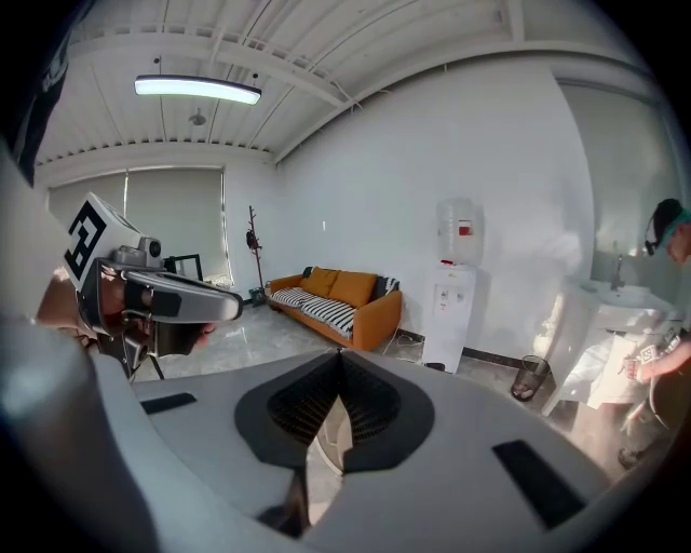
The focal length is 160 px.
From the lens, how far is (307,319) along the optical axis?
1721mm

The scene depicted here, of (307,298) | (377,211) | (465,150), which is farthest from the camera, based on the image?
(307,298)

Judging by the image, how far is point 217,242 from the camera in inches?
97.87

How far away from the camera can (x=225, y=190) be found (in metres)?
2.35

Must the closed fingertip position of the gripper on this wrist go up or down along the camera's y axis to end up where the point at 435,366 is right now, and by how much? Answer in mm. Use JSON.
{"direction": "down", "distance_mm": 326}

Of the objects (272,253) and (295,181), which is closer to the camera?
(295,181)

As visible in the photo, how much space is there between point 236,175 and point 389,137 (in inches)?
105.38

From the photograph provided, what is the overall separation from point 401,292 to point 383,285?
192mm

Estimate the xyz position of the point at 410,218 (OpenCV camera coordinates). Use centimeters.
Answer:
(63.7, -49.8, 142.9)

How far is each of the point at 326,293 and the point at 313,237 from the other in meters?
0.98

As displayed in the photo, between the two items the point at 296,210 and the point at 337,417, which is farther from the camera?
the point at 296,210

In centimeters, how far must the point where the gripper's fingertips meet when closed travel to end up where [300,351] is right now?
168.4

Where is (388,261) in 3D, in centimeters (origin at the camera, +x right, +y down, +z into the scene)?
(47.2, -10.1, 167.3)

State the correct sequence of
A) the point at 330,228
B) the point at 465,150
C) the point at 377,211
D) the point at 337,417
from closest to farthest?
the point at 337,417, the point at 465,150, the point at 377,211, the point at 330,228

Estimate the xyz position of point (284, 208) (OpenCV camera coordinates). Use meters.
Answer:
(-1.144, -1.219, 2.958)

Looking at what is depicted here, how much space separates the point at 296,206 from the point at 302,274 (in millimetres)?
1188

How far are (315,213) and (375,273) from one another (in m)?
1.30

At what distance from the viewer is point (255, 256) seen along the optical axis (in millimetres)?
2841

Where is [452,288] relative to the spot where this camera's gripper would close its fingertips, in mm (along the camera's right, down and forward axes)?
(764, 67, 889)

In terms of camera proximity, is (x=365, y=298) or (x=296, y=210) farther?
(x=296, y=210)

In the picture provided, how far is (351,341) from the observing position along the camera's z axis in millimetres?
1254

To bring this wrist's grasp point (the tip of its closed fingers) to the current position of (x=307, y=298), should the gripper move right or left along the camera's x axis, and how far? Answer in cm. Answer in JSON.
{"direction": "left", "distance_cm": 43.9}

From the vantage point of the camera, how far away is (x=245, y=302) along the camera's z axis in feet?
9.08

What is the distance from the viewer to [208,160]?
201.7cm

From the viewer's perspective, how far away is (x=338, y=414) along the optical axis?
0.79m

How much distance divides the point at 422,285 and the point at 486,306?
1.936 feet

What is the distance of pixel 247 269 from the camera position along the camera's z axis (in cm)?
277.2
